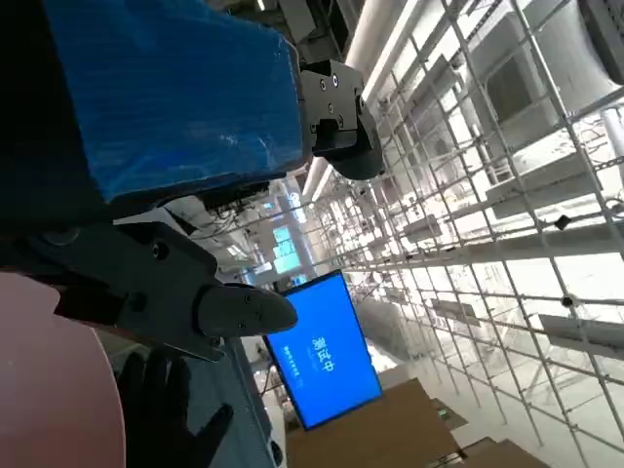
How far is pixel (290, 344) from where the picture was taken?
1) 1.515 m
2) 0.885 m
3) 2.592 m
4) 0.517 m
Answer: 1)
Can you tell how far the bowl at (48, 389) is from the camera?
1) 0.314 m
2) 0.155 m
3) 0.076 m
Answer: 1)
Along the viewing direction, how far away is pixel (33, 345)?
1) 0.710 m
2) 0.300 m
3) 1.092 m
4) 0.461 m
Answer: 2)
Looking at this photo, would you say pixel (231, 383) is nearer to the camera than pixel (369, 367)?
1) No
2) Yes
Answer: 2)
